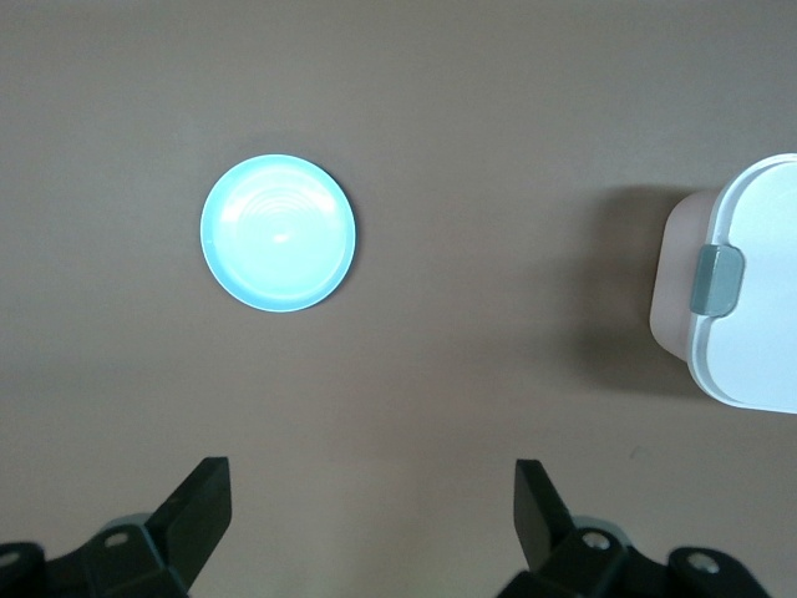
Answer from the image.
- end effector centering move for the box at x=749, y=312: Right by 12.9 in; up by 1.2 in
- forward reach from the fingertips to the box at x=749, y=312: 11.0 in
